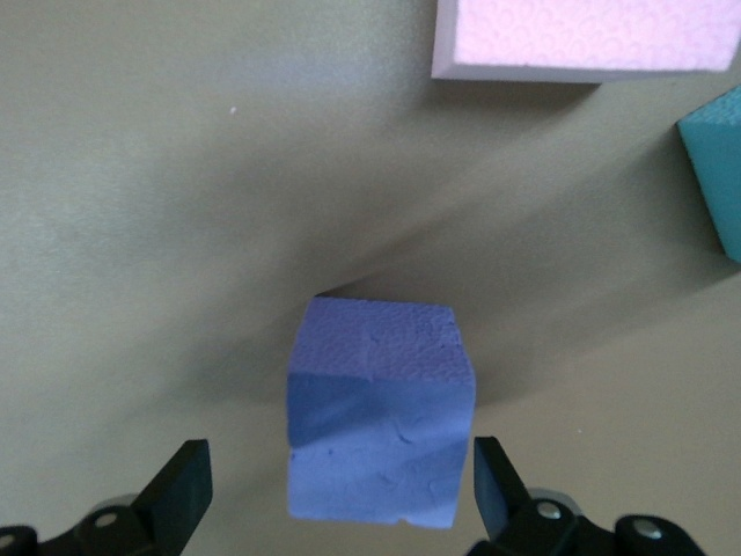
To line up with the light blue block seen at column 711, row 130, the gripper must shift right.
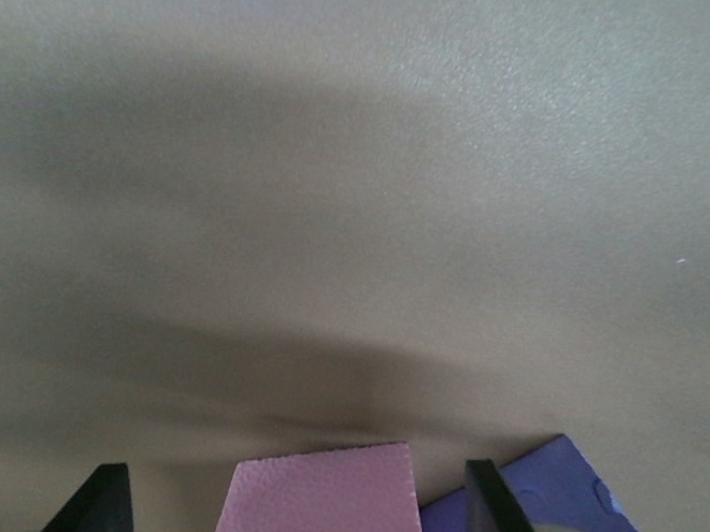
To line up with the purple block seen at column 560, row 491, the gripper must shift right.
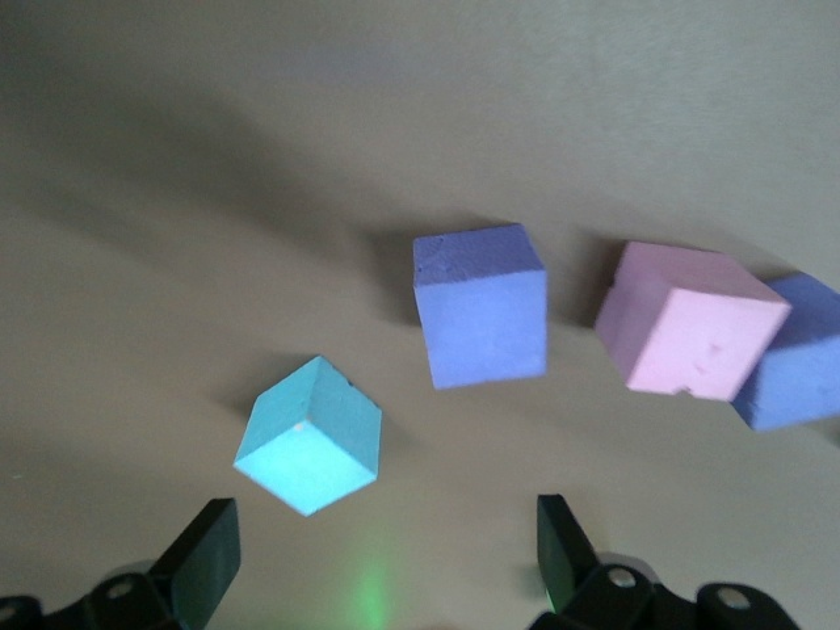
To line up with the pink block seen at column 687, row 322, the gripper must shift right.
